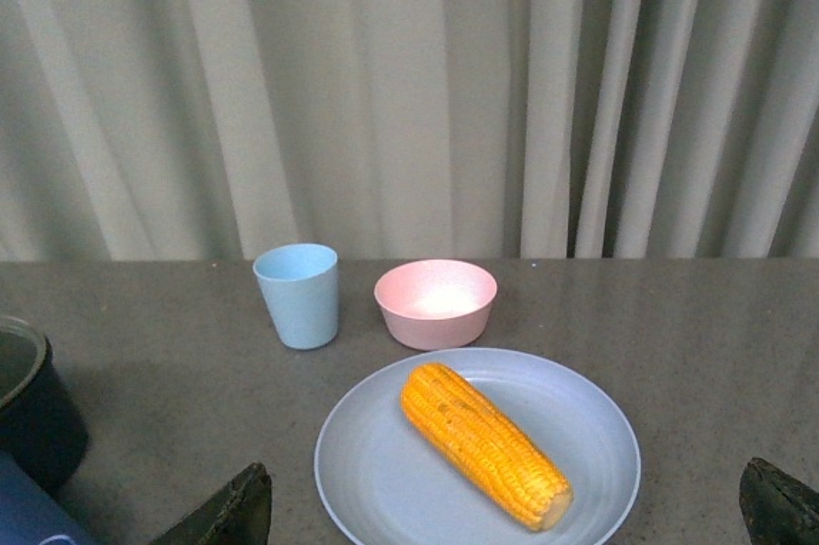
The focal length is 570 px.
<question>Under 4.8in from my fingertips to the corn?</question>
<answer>Nope</answer>
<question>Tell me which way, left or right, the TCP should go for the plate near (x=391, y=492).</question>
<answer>Left</answer>
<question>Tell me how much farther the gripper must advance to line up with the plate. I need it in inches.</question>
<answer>8.3in</answer>
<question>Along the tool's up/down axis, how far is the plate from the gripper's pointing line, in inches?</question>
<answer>Down by 8.3in</answer>
